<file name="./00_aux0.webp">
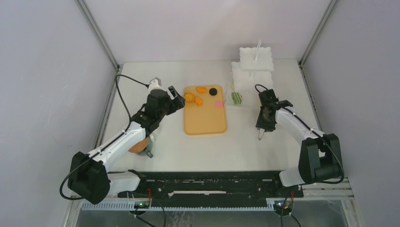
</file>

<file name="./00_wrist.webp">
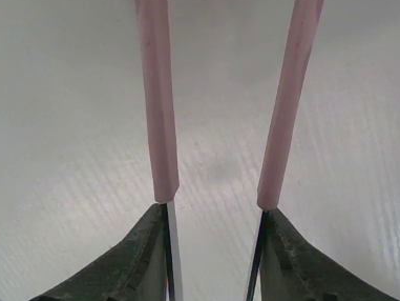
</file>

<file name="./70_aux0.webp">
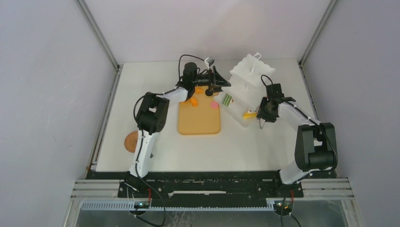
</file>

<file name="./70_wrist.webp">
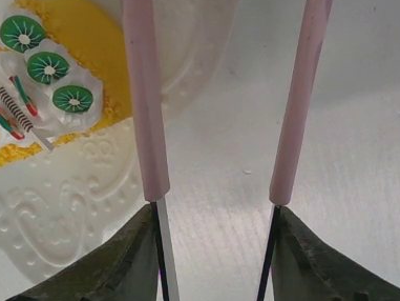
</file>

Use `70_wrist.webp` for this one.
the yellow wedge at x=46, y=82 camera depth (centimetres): 15.4
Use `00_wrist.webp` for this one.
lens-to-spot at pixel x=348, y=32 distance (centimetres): 17.0
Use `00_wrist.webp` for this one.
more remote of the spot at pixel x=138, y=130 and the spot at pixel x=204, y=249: spot at pixel x=204, y=249
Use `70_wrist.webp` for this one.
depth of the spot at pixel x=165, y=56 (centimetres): 17.2
